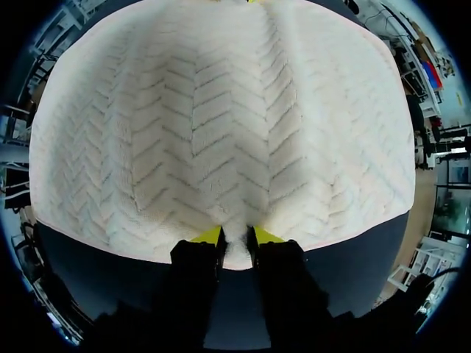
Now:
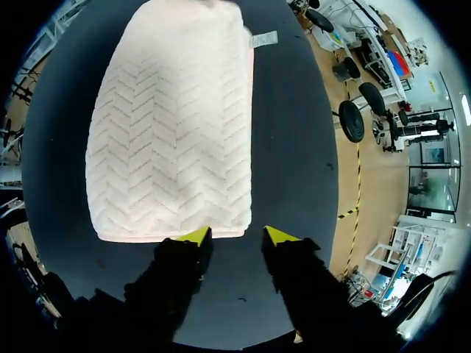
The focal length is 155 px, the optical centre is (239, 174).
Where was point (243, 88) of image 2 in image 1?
[353, 81]
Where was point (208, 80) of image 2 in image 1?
[318, 60]
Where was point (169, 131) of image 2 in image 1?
[283, 111]
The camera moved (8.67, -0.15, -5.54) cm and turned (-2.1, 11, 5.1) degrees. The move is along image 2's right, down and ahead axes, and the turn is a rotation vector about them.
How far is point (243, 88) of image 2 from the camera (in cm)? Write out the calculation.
Match in image 1: (353, 81)
Lens distortion: too large to triangulate
Depth ~ 18.4 cm
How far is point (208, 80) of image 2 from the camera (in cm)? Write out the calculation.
Match in image 1: (318, 60)
Lens distortion: too large to triangulate
Depth ~ 17.1 cm
